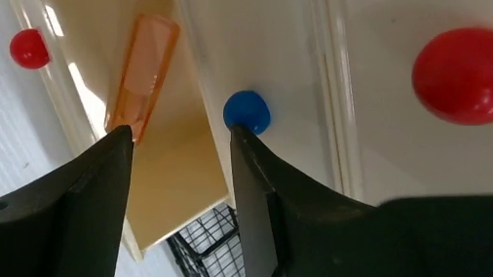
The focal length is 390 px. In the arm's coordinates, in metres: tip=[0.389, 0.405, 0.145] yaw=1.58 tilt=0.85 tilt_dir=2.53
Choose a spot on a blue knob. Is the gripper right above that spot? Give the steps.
Blue knob: at (246, 108)
Spot straight below the gripper: (88, 82)
Offset right in the image: about 0.023 m
Offset up in the image: about 0.008 m (measured parallel to the ground, though from here the point appears below the landing spot)
Image right, in the arm's axes = (cos(yaw), sin(yaw)) = (cos(1.58), sin(1.58)) = (-0.009, 1.000)
Image up, in the arm's axes = (-sin(yaw), cos(yaw)) = (-1.000, -0.009)
Move = offset right * image right + offset up * image up = 0.023 * (-0.009, 1.000) + 0.008 * (-1.000, -0.009) = (-0.008, 0.023) m
New position = tip + move = (0.389, 0.405) + (-0.008, 0.023) = (0.381, 0.428) m
Distance to move = sqrt((-0.008)^2 + 0.023^2) = 0.024 m
Lined up (within 0.02 m)? 0.024 >= 0.02, so no
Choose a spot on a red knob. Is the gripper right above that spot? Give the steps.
Red knob: at (458, 74)
Spot straight below the gripper: (88, 82)
Offset right in the image: about 0.008 m
Offset up in the image: about 0.035 m
Image right, in the arm's axes = (cos(yaw), sin(yaw)) = (cos(1.58), sin(1.58)) = (-0.009, 1.000)
Image up, in the arm's axes = (-sin(yaw), cos(yaw)) = (-1.000, -0.009)
Move = offset right * image right + offset up * image up = 0.008 * (-0.009, 1.000) + 0.035 * (-1.000, -0.009) = (-0.035, 0.008) m
New position = tip + move = (0.389, 0.405) + (-0.035, 0.008) = (0.354, 0.413) m
Distance to move = sqrt((-0.035)^2 + 0.008^2) = 0.036 m
Lined up (within 0.02 m)? 0.036 >= 0.02, so no
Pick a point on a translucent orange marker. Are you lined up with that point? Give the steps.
Translucent orange marker: at (155, 32)
Spot straight below the gripper: (88, 82)
Offset right in the image: about 0.040 m
Offset up in the image: about 0.029 m
Image right, in the arm's axes = (cos(yaw), sin(yaw)) = (cos(1.58), sin(1.58)) = (-0.009, 1.000)
Image up, in the arm's axes = (-sin(yaw), cos(yaw)) = (-1.000, -0.009)
Move = offset right * image right + offset up * image up = 0.040 * (-0.009, 1.000) + 0.029 * (-1.000, -0.009) = (-0.029, 0.040) m
New position = tip + move = (0.389, 0.405) + (-0.029, 0.040) = (0.360, 0.445) m
Distance to move = sqrt((-0.029)^2 + 0.040^2) = 0.049 m
Lined up (within 0.02 m)? 0.049 >= 0.02, so no
